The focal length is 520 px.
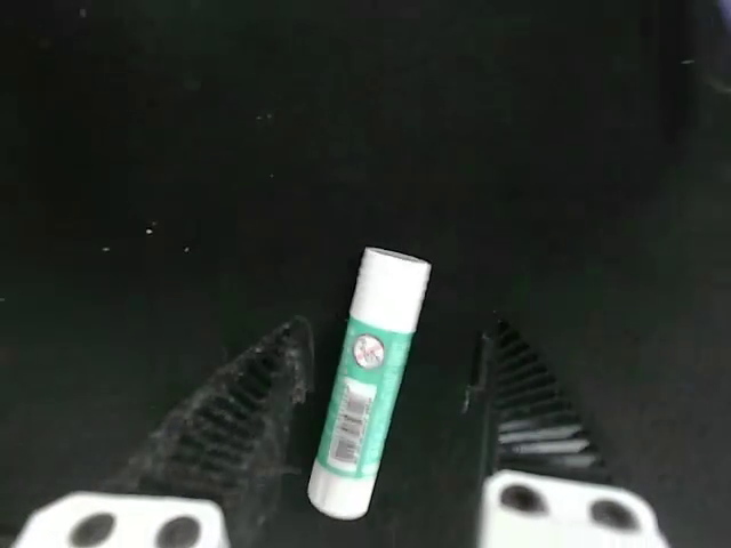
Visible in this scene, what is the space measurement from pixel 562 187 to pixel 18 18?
0.550 ft

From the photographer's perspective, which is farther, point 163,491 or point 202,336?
point 202,336

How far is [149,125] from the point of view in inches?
5.54

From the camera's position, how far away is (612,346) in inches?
7.86

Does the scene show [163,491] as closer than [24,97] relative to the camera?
Yes

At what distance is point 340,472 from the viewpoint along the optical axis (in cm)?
16.1

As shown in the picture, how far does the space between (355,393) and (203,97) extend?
95mm

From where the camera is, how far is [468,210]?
172 mm

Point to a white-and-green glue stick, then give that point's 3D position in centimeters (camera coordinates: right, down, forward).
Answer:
(372, 394), at (0.4, 3.7, 15.5)

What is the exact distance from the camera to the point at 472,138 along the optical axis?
16.8cm

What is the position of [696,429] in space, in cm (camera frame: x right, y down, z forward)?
(14.4, 6.8, 22.2)

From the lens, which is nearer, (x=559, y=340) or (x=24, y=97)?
(x=24, y=97)

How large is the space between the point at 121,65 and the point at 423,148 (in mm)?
88

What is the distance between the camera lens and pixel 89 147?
0.14 m

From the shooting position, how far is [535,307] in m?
0.19

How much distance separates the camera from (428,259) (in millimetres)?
171

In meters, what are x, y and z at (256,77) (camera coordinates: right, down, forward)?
(-0.029, -0.054, 0.146)
